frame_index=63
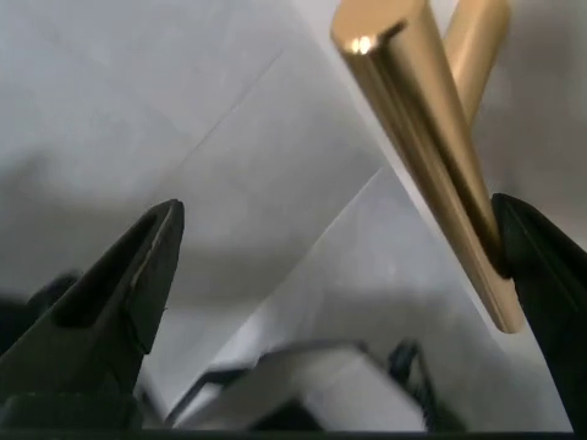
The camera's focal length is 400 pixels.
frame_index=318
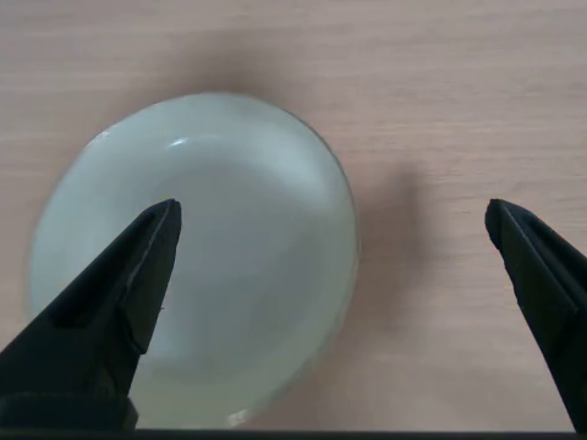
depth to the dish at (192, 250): 19.0 cm.
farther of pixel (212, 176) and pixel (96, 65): Pixel (96, 65).
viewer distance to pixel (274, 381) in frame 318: 15.1 cm.
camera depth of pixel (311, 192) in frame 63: 81.9 cm.
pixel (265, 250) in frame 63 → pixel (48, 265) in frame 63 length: 39.4 cm.
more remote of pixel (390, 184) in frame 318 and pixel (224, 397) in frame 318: Pixel (390, 184) in frame 318.
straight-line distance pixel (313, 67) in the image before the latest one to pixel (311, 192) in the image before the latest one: 25.6 cm.
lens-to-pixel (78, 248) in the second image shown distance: 19.1 cm.
